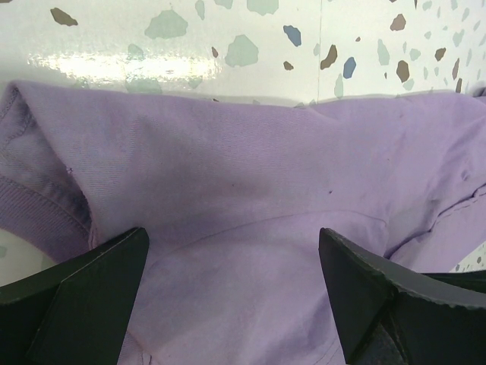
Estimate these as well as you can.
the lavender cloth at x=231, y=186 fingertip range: 1 inch.
